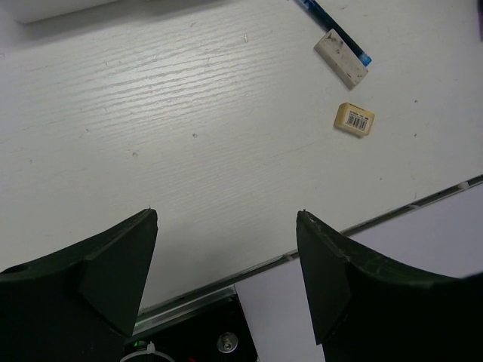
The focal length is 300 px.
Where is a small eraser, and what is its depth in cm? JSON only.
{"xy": [333, 48], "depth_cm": 27.1}
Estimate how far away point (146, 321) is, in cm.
26.3
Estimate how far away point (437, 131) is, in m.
0.31
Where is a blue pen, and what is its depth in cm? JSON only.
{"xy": [324, 19], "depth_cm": 27.3}
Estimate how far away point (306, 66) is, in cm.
27.8
